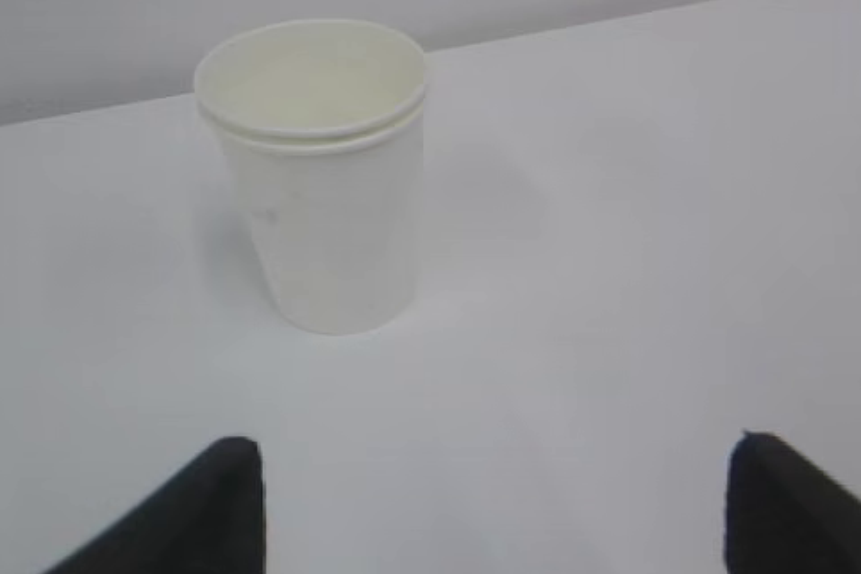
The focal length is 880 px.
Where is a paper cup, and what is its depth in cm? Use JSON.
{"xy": [311, 106], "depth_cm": 29.7}
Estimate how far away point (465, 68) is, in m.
0.45
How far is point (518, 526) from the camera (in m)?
0.24
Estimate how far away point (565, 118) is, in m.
0.41
